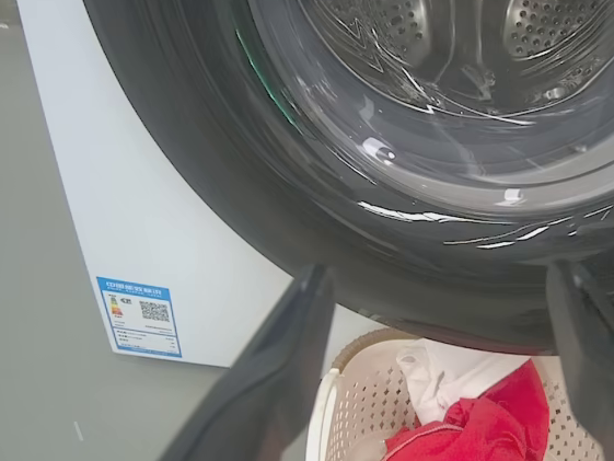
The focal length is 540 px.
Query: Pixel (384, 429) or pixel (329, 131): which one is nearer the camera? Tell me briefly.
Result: Of pixel (384, 429) and pixel (329, 131), nearest the camera position is pixel (329, 131).
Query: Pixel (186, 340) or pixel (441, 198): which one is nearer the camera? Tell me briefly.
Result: Of pixel (186, 340) and pixel (441, 198), nearest the camera position is pixel (441, 198).
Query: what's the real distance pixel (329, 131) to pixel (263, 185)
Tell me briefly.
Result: In the real scene, pixel (329, 131) and pixel (263, 185) are separated by 6.3 centimetres, point to point.
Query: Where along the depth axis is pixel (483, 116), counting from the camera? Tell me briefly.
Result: Relative to the camera, pixel (483, 116) sits at a depth of 40.0 centimetres.
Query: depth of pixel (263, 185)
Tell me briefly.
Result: In this image, the depth of pixel (263, 185) is roughly 41.2 centimetres.
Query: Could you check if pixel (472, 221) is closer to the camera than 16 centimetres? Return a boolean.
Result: false
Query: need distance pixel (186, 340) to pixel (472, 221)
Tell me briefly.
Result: Pixel (186, 340) and pixel (472, 221) are 34.8 centimetres apart.
